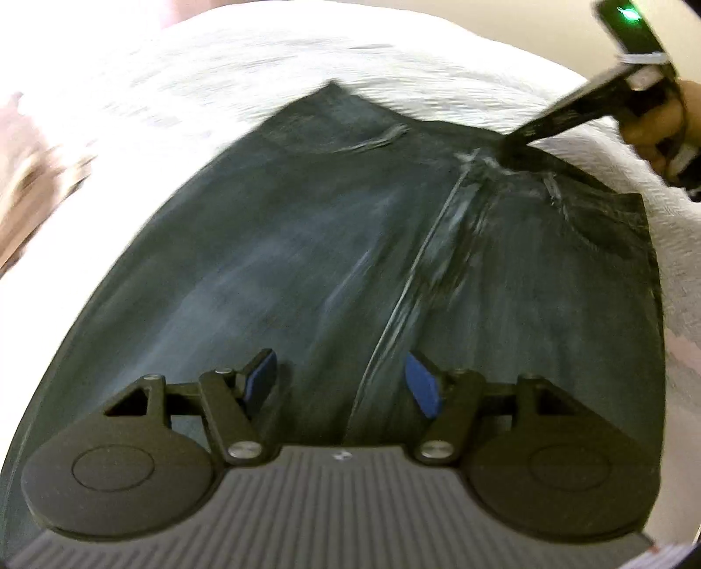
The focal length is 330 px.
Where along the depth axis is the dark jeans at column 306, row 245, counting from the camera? 219 mm
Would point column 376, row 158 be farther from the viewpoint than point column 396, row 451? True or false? true
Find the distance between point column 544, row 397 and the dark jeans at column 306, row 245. 174 mm
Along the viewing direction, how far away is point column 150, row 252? 226 mm
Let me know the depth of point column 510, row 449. 59 mm
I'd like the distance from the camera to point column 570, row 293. 190 mm
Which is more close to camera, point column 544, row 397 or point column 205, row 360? point column 544, row 397
